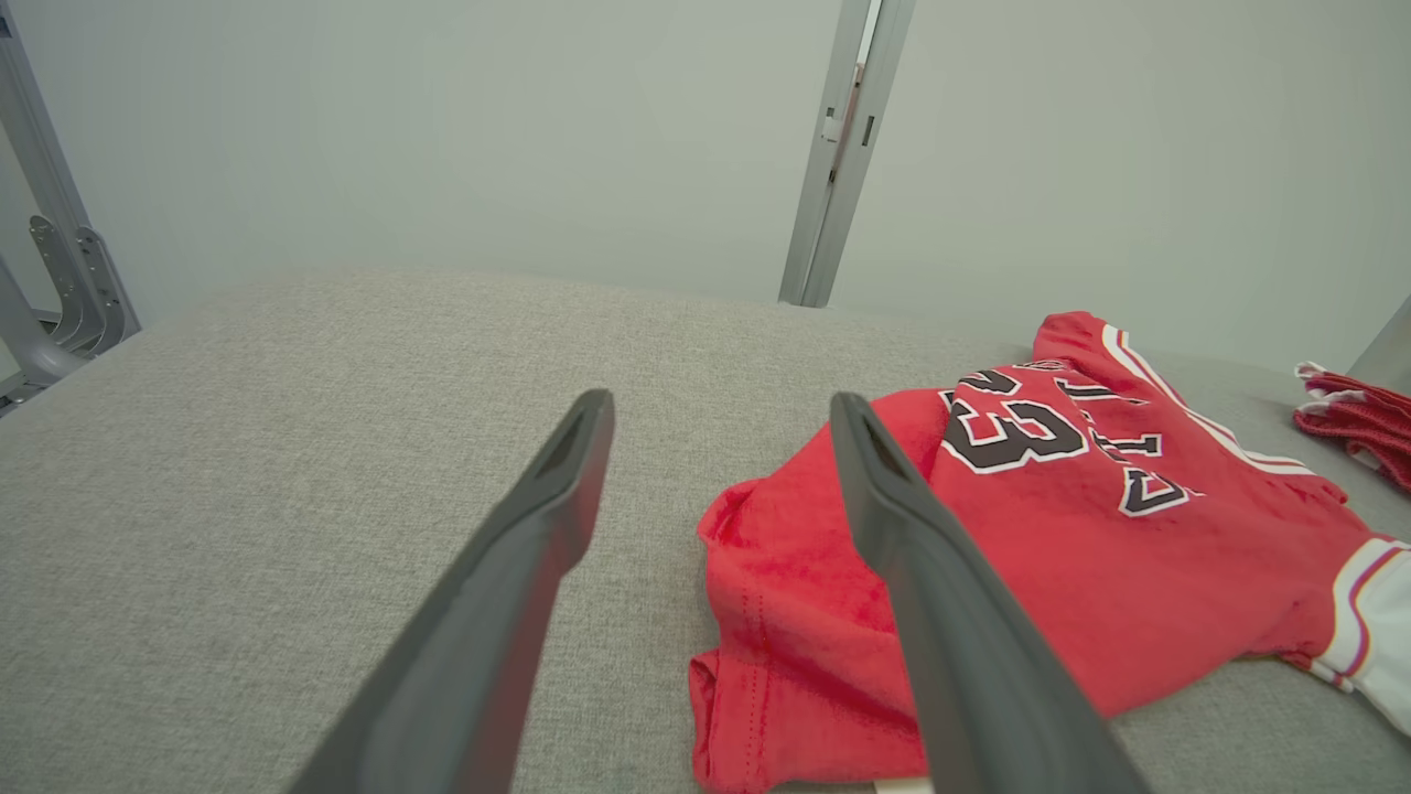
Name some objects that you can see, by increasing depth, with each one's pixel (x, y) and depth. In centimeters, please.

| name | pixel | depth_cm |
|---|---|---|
| red sports jersey | [1152, 550] | 23.7 |
| metal frame post | [836, 174] | 69.8 |

